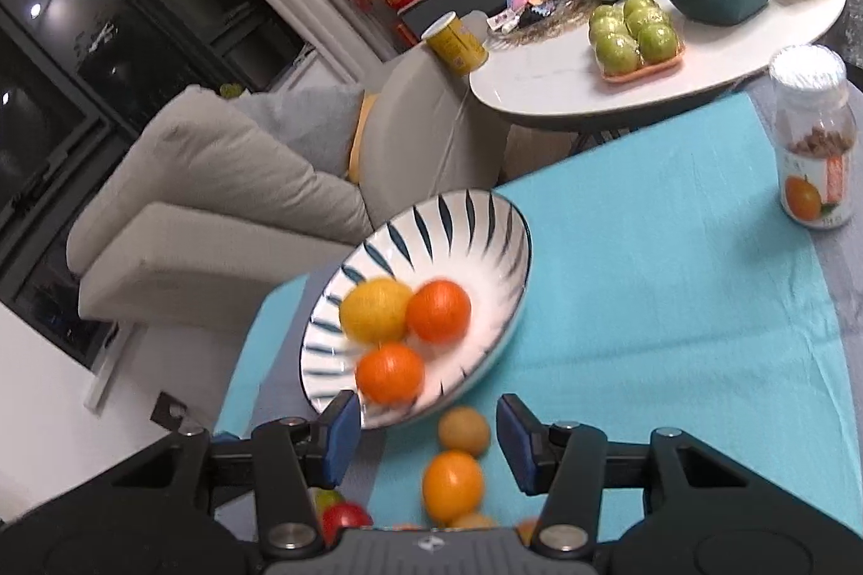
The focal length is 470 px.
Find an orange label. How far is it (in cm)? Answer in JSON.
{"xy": [813, 150], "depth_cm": 14.4}
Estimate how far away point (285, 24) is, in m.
1.969
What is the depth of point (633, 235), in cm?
25.1
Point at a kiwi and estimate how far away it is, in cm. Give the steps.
Location: (463, 429)
Edge pixels: (459, 451), (471, 407)
Size in pixels = √((471 − 459)² + (451 − 407)²) = 46 px
Real size ≈ 2.3 cm
Depth = focal length × real size / size in pixels = 470 × 2.3 / 46 = 23.5 cm
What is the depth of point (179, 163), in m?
0.494
